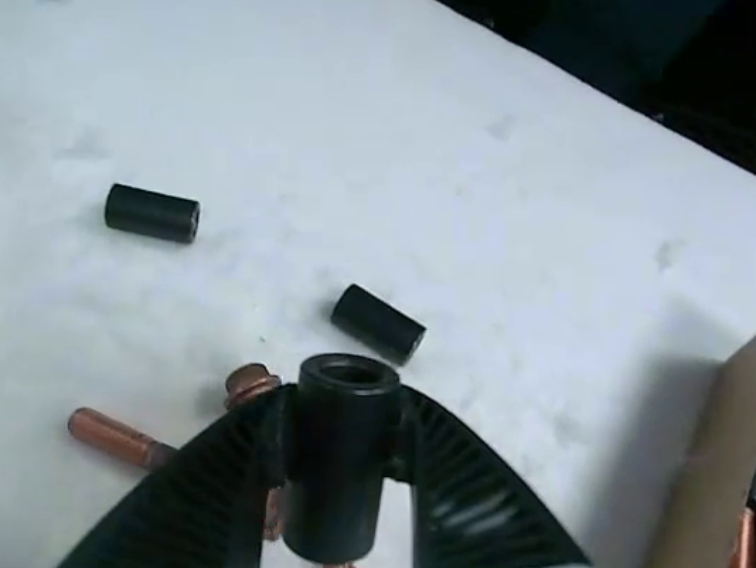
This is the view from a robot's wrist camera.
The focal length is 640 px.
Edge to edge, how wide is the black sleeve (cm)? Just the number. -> 2.1
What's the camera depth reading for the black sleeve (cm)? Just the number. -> 11.9
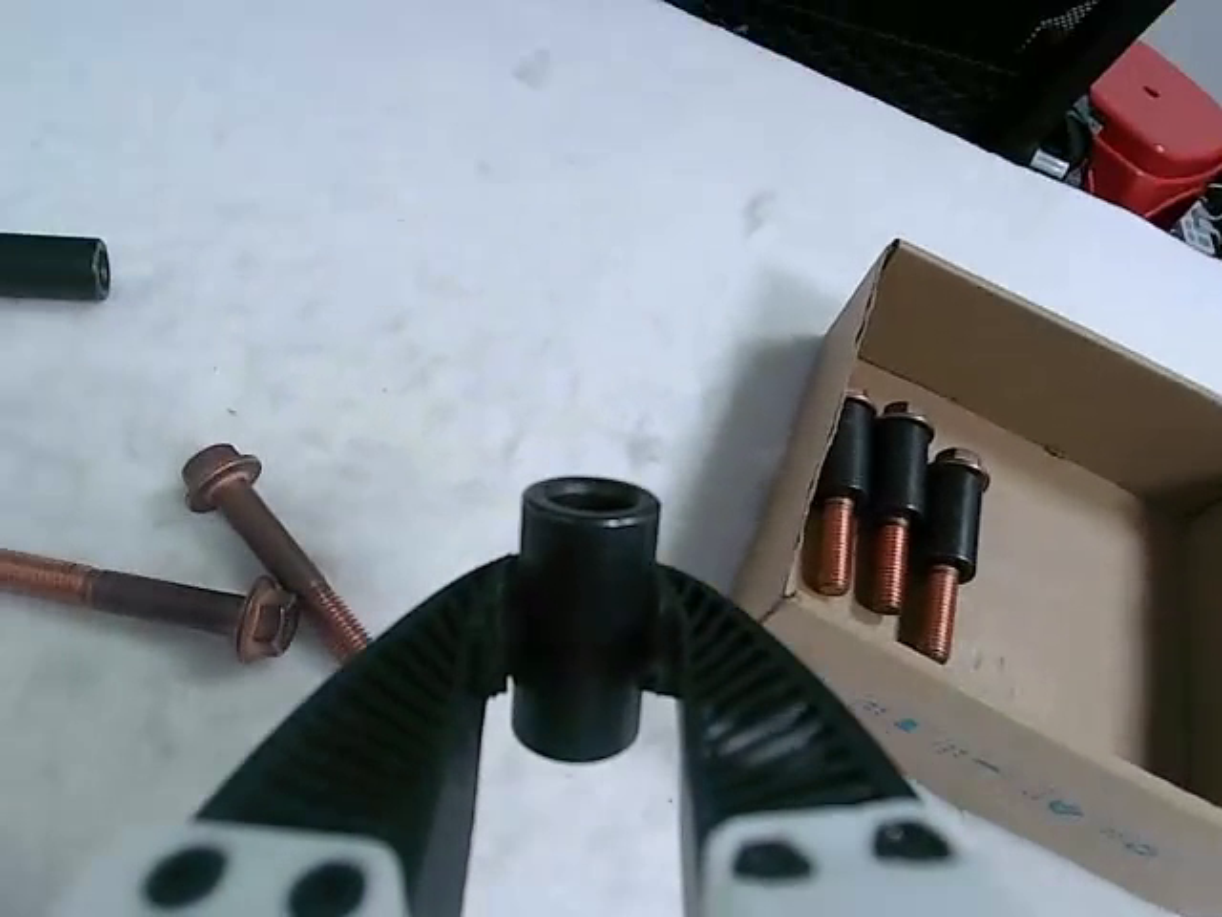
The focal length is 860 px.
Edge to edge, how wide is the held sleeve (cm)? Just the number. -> 2.4
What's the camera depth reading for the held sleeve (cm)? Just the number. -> 11.9
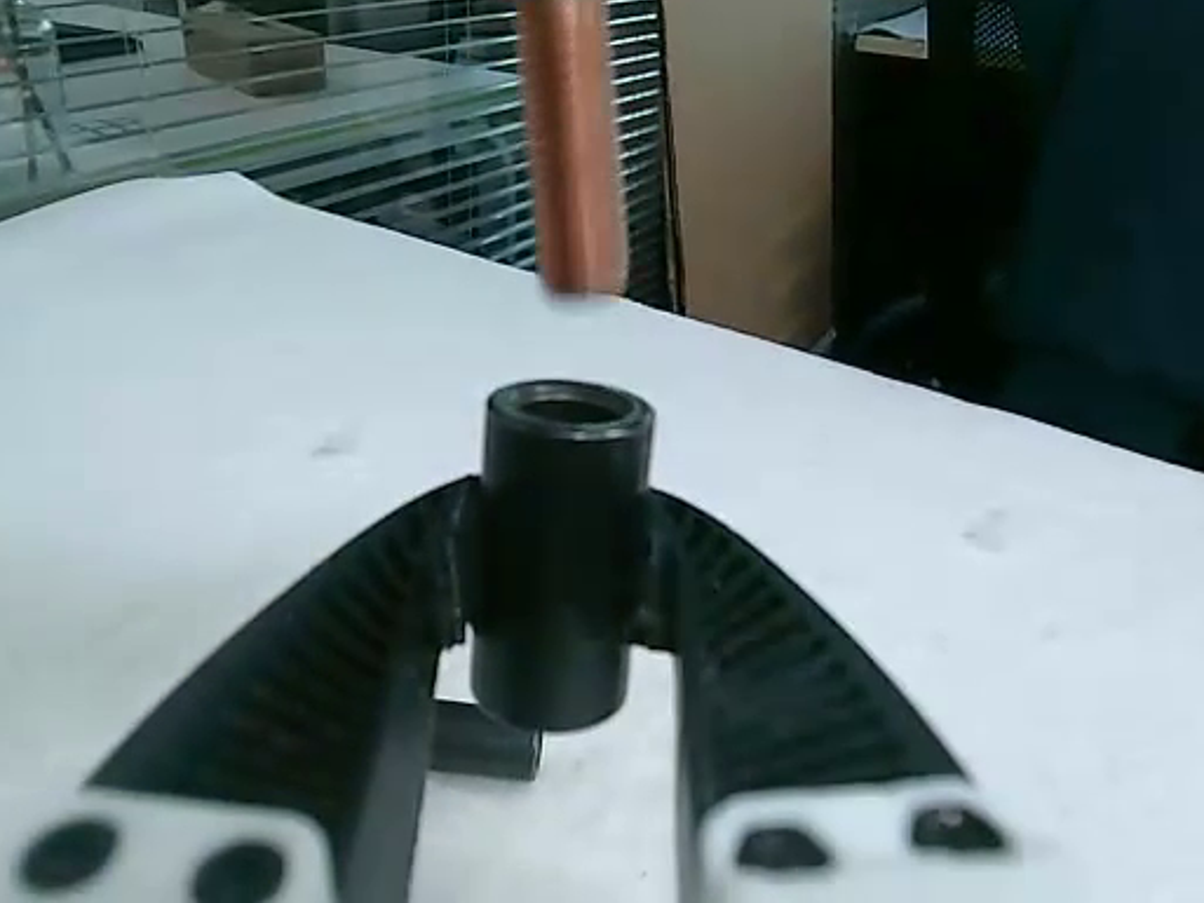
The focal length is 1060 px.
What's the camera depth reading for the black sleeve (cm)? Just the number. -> 11.8
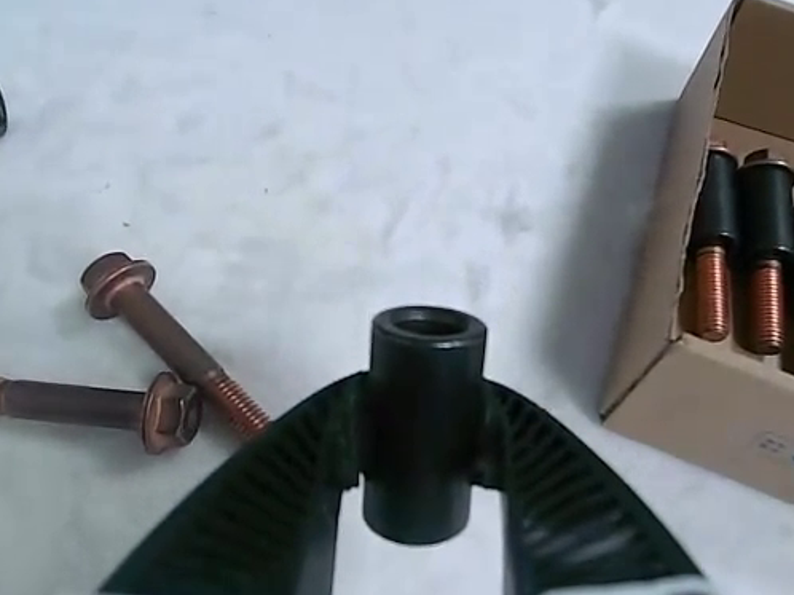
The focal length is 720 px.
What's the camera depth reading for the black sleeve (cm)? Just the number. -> 11.6
